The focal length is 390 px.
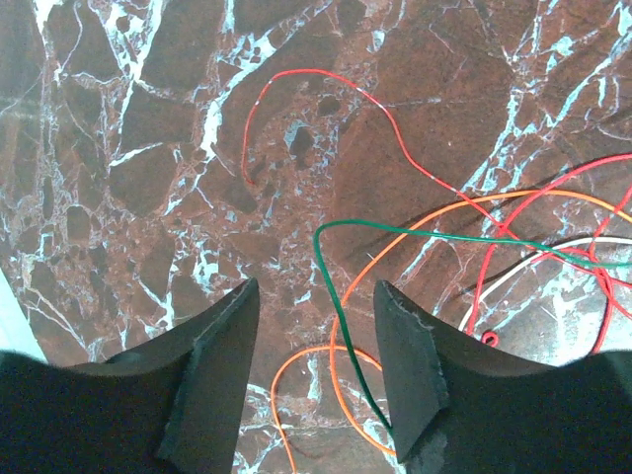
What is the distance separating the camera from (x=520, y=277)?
193mm

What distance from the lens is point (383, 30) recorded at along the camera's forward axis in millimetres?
203

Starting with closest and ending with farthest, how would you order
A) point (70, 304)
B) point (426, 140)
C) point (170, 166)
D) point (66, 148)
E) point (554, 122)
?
point (554, 122) < point (426, 140) < point (170, 166) < point (66, 148) < point (70, 304)

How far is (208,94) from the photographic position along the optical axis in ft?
0.833

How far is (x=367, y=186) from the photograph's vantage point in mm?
219

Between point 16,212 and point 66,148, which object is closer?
point 66,148

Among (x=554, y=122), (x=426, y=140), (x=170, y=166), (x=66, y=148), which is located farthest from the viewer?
(x=66, y=148)

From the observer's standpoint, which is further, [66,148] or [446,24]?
[66,148]

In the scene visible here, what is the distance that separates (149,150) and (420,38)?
199mm

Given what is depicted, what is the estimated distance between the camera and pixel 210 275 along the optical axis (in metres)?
0.276

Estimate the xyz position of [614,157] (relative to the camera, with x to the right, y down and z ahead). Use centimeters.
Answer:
(13.2, -3.6, 16.9)

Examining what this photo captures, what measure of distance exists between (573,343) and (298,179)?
6.68 inches

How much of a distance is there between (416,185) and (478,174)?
0.103 feet

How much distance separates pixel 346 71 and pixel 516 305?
0.507 ft

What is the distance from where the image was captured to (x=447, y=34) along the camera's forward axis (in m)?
0.191

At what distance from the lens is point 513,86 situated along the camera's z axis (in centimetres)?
18.3

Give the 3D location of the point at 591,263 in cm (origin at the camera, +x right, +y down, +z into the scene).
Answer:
(12.8, 1.2, 17.8)

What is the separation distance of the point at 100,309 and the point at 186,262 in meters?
0.113

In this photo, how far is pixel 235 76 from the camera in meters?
0.243

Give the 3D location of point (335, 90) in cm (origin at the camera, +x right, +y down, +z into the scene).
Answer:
(1.0, -8.4, 21.9)

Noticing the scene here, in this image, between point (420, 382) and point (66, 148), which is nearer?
point (420, 382)

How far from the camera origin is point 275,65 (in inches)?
9.11

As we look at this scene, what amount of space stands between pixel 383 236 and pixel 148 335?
0.698 feet
